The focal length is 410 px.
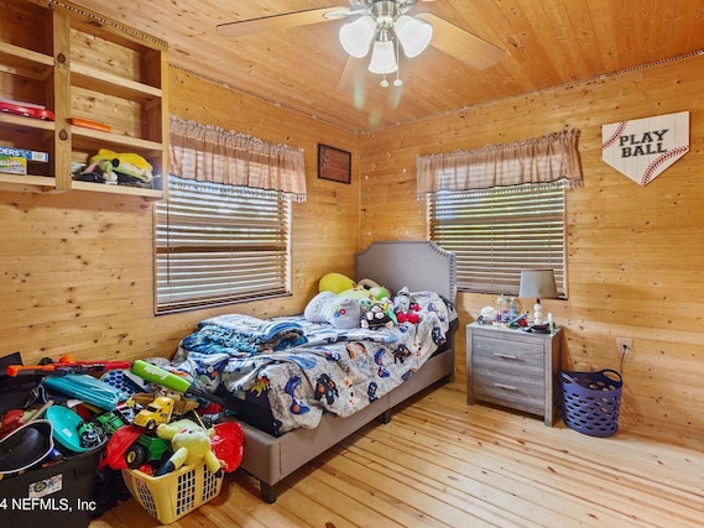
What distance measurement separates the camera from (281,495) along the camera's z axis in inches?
81.5

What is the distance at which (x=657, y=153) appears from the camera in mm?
2682

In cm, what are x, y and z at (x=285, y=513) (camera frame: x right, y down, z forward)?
(-32, 119, 194)

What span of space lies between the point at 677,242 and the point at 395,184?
2.30 m

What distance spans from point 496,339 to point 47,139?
301 centimetres

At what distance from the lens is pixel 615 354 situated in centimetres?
288

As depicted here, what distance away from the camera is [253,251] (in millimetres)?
3303

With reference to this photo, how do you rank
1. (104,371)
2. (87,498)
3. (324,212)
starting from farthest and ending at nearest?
1. (324,212)
2. (104,371)
3. (87,498)

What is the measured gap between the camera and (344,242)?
4.12 m

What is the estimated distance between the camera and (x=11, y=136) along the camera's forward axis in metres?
2.05

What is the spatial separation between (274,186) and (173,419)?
1948mm

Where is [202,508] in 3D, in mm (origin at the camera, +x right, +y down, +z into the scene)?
(-721, 1182, 1968)

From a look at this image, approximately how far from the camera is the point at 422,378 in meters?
3.18

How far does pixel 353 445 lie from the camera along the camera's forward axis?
2.55m

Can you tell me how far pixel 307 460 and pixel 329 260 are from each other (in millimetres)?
2100

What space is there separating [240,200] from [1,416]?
6.34 feet

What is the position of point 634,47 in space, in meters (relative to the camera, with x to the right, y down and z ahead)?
(1.73, -1.33, 2.45)

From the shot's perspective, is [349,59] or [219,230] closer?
[349,59]

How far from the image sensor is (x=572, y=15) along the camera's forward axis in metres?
2.11

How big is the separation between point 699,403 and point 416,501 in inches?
80.7

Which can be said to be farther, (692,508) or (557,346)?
(557,346)

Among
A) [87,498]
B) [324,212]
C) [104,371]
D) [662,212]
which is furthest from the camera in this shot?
[324,212]
